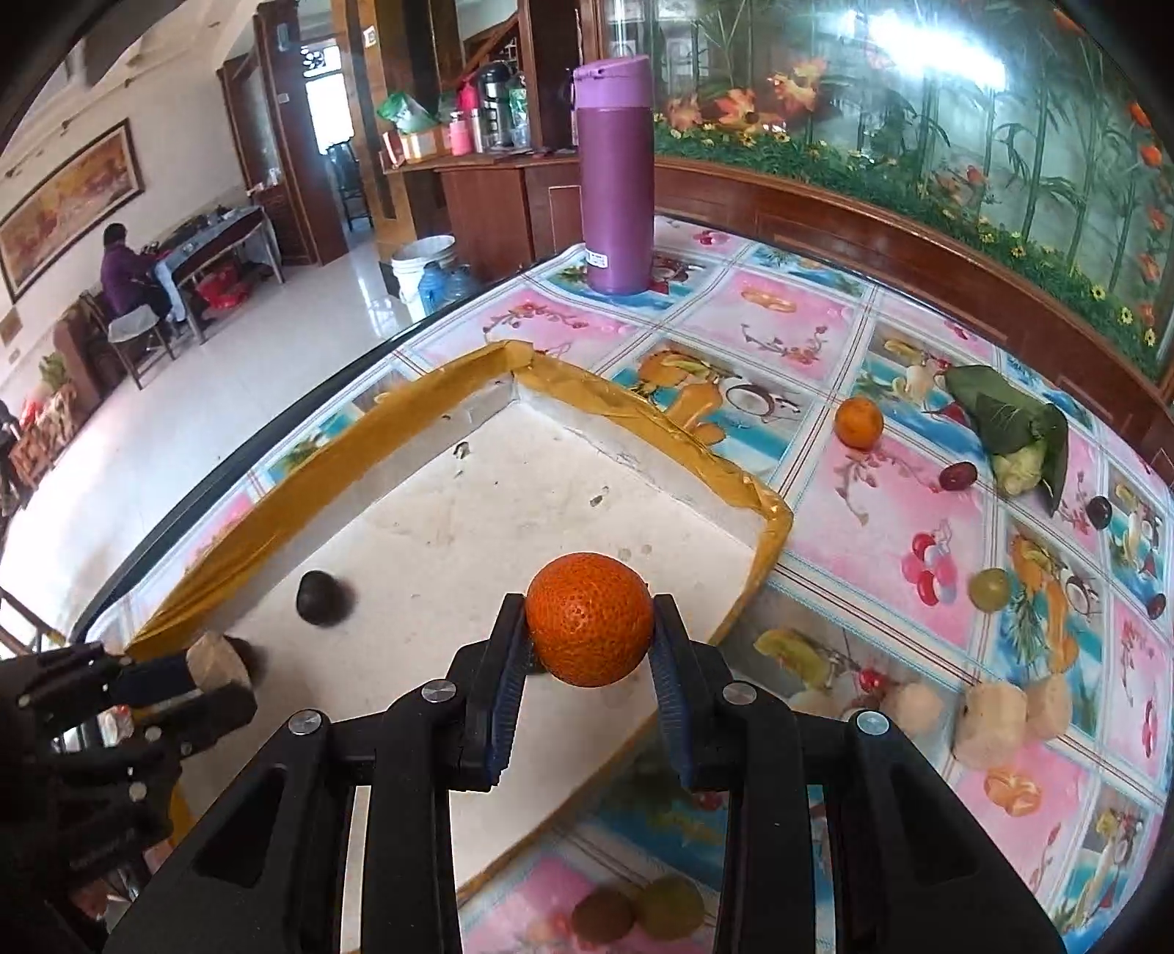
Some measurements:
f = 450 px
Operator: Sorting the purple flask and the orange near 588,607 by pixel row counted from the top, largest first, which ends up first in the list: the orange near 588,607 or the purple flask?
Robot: The orange.
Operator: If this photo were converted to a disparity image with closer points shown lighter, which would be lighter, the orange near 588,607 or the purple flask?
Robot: The orange.
